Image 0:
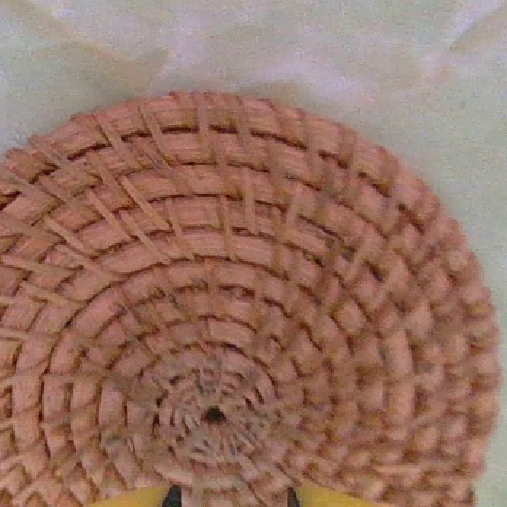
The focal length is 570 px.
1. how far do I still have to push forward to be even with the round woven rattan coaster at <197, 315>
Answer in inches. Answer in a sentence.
The approach depth from the fingertips to the round woven rattan coaster at <197, 315> is about 0.5 in.
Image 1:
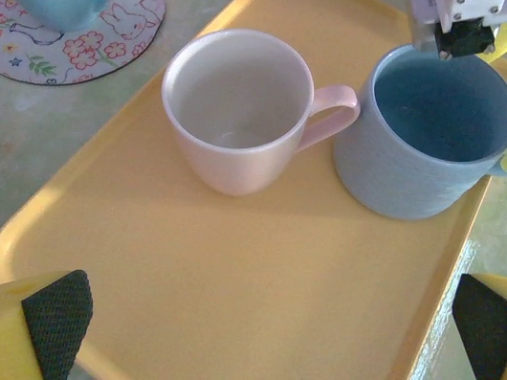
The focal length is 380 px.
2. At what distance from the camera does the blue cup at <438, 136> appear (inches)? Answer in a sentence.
From where the picture was taken, the blue cup at <438, 136> is about 11.8 in away.
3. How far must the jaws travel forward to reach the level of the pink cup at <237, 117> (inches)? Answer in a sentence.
In the gripper's forward direction, the gap from the tips to the pink cup at <237, 117> measures 7.5 in.
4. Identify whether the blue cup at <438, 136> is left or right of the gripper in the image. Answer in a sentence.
With the gripper as reference, the blue cup at <438, 136> sits to the right.
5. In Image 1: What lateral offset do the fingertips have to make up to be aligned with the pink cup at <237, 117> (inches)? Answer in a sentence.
In the left-right direction, the pink cup at <237, 117> is displaced from the claw by 1.0 in left.
